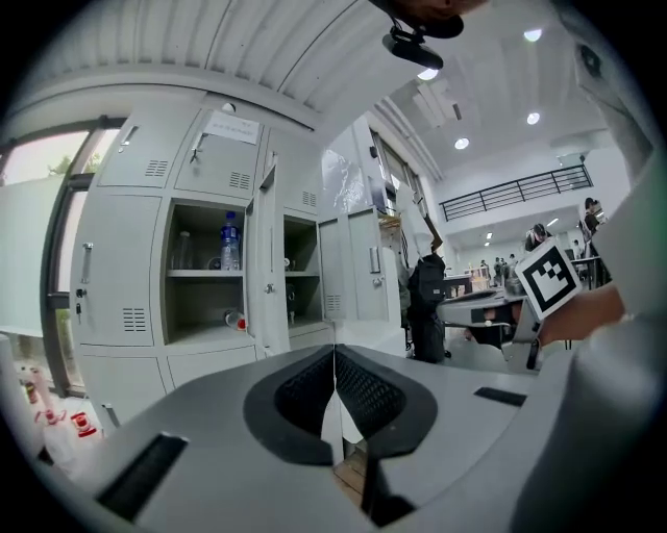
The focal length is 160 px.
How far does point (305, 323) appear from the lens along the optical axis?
60.9cm

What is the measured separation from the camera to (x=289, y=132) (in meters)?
0.628

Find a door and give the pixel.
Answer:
(269, 259)

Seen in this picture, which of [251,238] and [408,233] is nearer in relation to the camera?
[251,238]

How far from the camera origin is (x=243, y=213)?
0.540m

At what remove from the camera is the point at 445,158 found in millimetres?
4582

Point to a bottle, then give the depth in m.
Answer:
(230, 242), 0.508 m

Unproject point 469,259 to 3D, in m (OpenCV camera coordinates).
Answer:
(5.256, -0.337, 4.967)

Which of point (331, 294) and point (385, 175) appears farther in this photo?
point (385, 175)

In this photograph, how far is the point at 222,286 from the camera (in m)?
0.685

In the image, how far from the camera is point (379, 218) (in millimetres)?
1473

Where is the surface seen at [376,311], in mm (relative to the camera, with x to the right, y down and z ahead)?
(153, 153, 532)

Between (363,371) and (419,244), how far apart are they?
1.329m

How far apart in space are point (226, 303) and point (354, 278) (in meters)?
0.633

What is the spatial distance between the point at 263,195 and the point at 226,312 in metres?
0.501

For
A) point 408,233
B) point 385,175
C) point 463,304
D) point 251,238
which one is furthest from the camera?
point 385,175

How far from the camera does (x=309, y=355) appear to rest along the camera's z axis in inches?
3.59

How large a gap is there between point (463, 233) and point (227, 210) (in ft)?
23.421

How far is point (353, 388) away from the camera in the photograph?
81 millimetres
